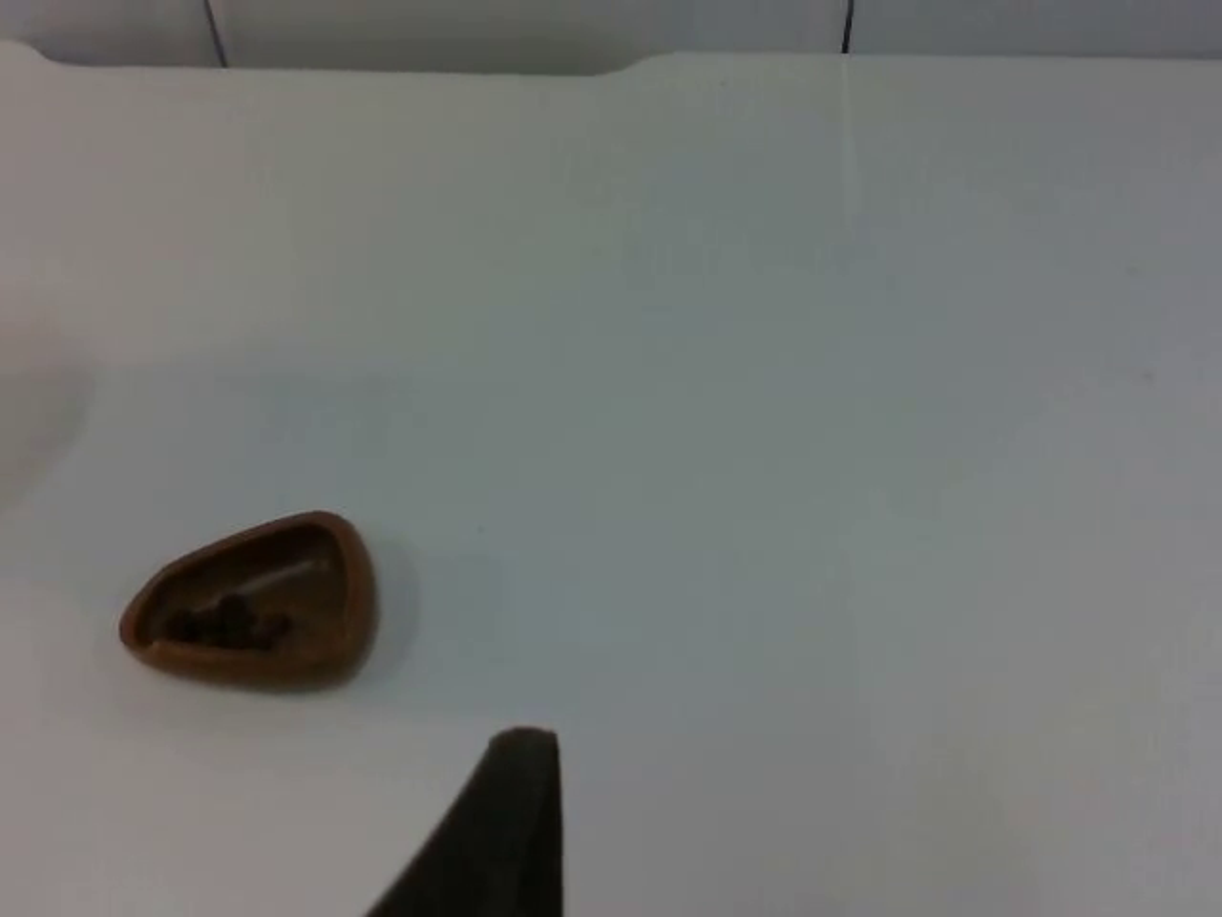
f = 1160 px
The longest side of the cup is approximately 93 millimetres.
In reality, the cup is 62 millimetres wide.
